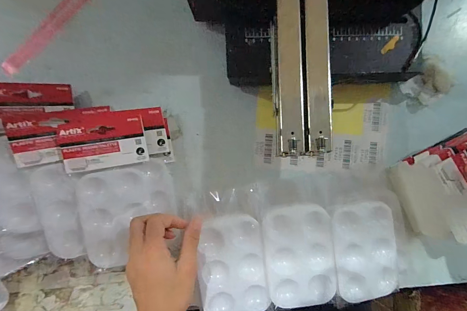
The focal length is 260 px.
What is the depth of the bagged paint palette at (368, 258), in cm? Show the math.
Endpoints: (360, 201), (370, 299)
Actual size ≈ 12.8 cm
Size in the image = √((370 − 360)² + (299 − 201)²) = 99 px
Distance from the camera = focal length × actual size ÷ size in the image = 260 × 12.8 ÷ 99 = 33.6 cm
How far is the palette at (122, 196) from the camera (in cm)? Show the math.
Endpoints: (83, 117), (121, 267)
Actual size ≈ 20.8 cm
Size in the image = √((121 − 83)² + (267 − 117)²) = 155 px
Distance from the camera = focal length × actual size ÷ size in the image = 260 × 20.8 ÷ 155 = 34.9 cm
